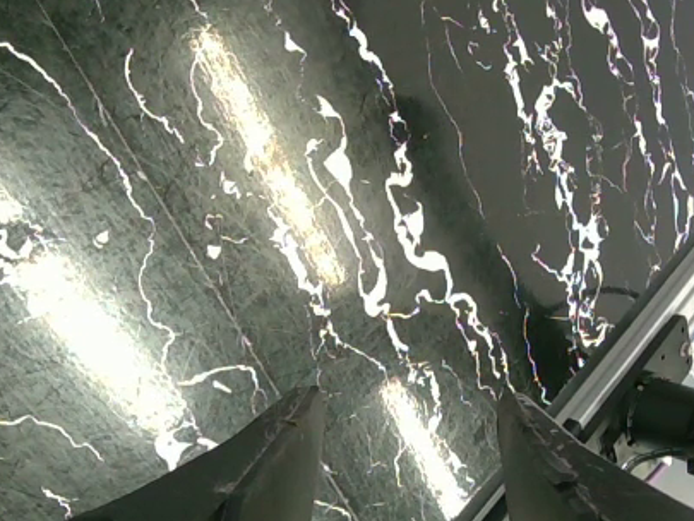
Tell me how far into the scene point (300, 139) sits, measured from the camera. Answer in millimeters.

332 mm

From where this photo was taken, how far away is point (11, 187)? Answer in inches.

10.2 in

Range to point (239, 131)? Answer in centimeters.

31.2 cm

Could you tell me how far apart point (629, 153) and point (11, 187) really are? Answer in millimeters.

432 mm

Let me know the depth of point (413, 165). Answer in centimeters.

37.8 cm

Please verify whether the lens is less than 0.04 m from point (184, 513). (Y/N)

N

